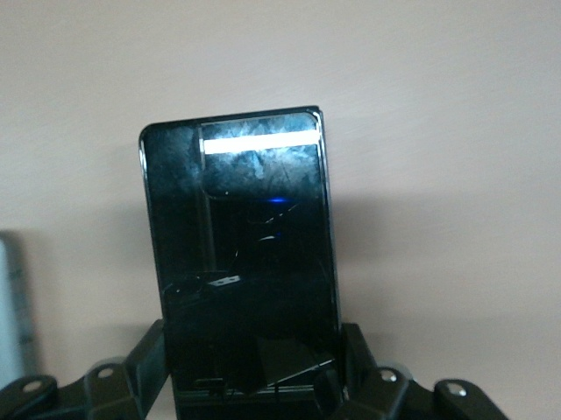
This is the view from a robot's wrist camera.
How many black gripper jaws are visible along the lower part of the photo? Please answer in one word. Two
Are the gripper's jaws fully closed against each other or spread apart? Spread apart
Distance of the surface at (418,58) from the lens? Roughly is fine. 6 in.
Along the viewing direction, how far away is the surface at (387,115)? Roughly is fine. 6 in.
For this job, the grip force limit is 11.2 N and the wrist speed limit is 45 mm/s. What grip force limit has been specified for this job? 11.2 N
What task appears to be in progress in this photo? A gripper appears to be grasping or handling a glossy black phone.
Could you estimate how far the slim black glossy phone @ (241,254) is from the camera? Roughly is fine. 5 in.
